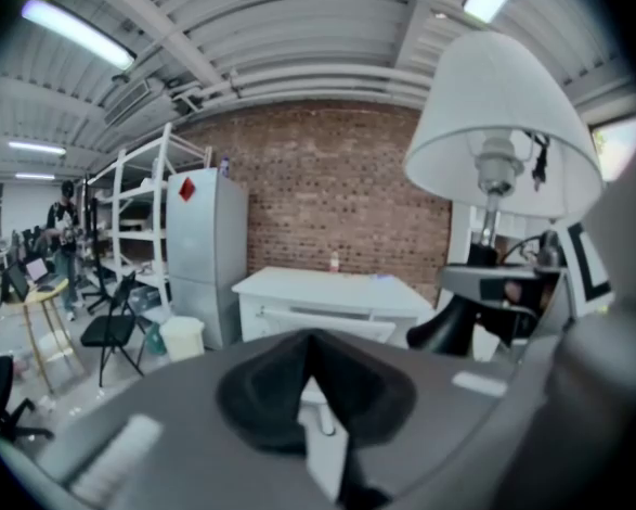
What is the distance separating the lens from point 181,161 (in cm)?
136.4

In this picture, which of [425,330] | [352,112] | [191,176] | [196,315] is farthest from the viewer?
[352,112]

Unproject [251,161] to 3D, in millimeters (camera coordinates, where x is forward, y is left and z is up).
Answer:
(1459, 677, 971)

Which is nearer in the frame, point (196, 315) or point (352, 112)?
point (196, 315)

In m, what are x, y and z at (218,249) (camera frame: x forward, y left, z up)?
(1.075, 0.730, 0.039)

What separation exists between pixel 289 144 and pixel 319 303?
1487 millimetres

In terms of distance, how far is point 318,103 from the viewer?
131.6 centimetres

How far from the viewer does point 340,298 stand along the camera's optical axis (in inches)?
36.69

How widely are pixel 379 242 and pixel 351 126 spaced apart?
1.18 metres

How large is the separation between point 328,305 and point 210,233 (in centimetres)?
91.0

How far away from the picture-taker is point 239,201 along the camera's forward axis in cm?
131.2

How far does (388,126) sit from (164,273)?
259.4 centimetres

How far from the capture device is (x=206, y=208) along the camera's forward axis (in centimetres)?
96.1

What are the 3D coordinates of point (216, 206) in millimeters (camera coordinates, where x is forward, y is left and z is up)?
(992, 710, 335)

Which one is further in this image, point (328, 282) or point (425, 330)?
point (328, 282)

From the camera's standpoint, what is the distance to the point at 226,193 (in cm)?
109.8

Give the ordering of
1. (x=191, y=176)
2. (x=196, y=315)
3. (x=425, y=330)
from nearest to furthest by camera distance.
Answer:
(x=425, y=330) < (x=191, y=176) < (x=196, y=315)

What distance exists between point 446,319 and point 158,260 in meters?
1.69

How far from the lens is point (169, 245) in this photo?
1.03 metres

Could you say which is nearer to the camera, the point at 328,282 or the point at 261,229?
the point at 328,282

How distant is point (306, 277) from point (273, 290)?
0.35 m

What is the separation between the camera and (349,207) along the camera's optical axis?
147.6cm

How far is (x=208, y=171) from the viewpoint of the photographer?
3.002 feet
